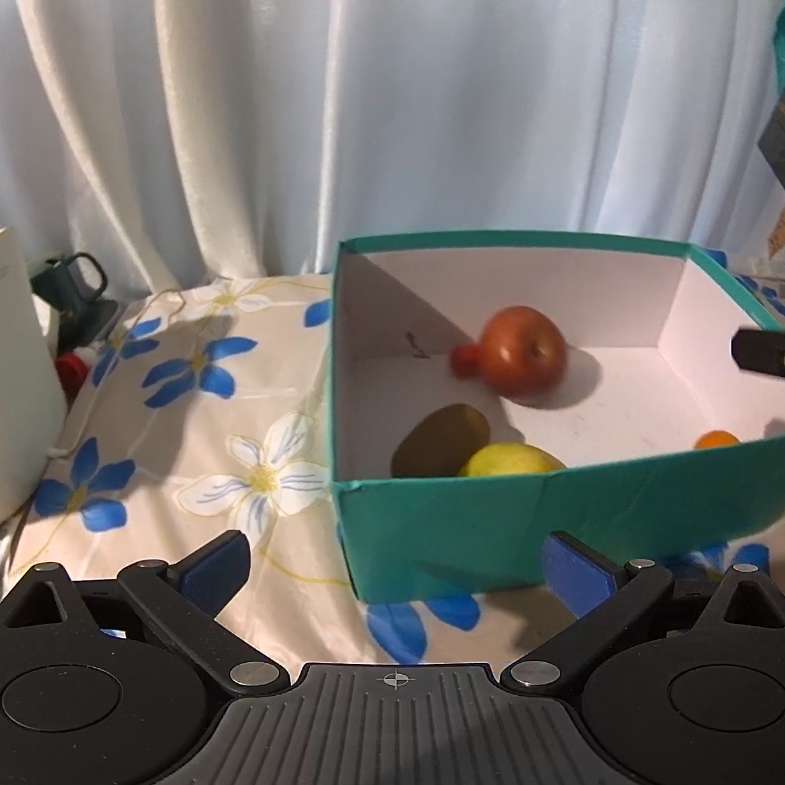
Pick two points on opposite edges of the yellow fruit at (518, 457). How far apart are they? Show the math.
Actual size ~ 4.5 cm
Edges: (468, 460), (552, 456)
Size in the image = sqrt((552 - 468)**2 + (460 - 456)**2) = 84 px
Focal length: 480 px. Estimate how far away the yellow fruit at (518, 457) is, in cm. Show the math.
Depth = focal length * actual size / size in the image = 480 * 4.5 / 84 = 25.7 cm
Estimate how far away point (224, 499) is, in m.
0.29
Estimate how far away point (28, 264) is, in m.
0.37
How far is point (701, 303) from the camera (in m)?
0.32
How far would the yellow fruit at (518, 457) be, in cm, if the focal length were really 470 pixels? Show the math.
Depth = focal length * actual size / size in the image = 470 * 4.5 / 84 = 25.2 cm
